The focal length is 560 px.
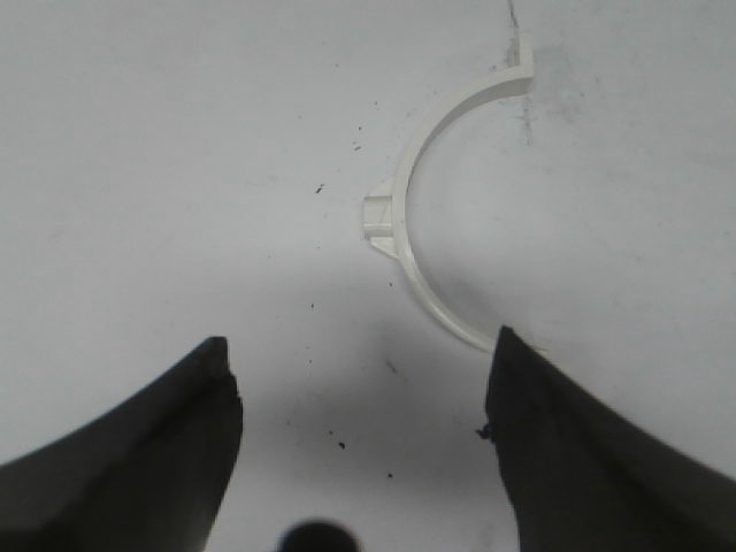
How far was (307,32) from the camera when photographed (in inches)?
10.23

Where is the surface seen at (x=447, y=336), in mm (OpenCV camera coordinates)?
(34, 37, 243)

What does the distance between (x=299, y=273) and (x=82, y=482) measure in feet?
0.595

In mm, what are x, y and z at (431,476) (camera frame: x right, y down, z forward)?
(26, 95, 237)

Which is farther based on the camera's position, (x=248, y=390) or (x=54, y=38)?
(x=54, y=38)

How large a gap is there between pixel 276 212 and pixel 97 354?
99mm

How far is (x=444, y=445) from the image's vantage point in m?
0.238

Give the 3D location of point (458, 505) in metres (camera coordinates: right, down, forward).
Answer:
(0.037, 0.106, 0.235)

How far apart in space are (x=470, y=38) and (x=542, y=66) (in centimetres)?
3.4

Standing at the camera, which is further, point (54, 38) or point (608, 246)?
point (54, 38)

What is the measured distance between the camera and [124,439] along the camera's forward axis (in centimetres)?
7.9

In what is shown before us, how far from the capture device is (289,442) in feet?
0.790

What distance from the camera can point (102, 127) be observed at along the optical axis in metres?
0.258

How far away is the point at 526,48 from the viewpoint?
25.3cm

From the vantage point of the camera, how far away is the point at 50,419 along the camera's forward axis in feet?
0.804

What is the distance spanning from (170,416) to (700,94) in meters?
0.256

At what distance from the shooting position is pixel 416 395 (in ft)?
0.791

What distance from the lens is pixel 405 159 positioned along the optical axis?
0.248 metres

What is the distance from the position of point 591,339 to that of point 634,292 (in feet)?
0.089

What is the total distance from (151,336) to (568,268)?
183 mm
